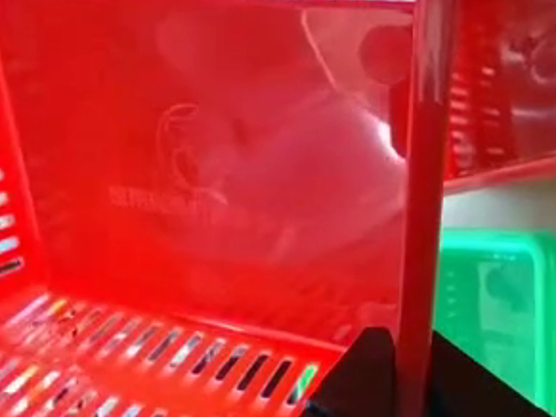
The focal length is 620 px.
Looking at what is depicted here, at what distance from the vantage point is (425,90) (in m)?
0.073

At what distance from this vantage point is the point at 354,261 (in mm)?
156

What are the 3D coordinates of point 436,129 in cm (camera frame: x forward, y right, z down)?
(7.3, 1.9, -1.0)

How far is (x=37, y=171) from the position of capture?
0.642 ft

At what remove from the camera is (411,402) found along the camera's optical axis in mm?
84

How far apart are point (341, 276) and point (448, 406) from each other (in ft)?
0.282

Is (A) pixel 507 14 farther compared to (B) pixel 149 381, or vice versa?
(A) pixel 507 14

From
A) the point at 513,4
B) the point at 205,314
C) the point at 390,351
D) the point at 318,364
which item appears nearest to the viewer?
the point at 390,351

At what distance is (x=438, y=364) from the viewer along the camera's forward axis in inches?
3.35

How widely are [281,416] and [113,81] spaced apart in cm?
9.8

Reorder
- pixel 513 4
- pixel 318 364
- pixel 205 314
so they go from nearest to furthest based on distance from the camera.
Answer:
pixel 318 364 → pixel 205 314 → pixel 513 4

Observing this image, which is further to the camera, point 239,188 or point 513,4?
point 513,4

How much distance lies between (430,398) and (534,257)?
0.313ft

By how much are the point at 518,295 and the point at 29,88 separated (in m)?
0.190

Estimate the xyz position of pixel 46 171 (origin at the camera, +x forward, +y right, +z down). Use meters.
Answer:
(0.194, -0.067, -0.011)

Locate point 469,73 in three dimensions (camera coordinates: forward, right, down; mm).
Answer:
(270, 85, -60)

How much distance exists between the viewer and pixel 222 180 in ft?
0.550

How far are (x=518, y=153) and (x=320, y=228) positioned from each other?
127 millimetres

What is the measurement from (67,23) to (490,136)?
169 millimetres

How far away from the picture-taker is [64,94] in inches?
7.16

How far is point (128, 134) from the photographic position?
17.7cm

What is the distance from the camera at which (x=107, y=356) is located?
0.178m

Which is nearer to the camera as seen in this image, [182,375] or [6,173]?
[182,375]
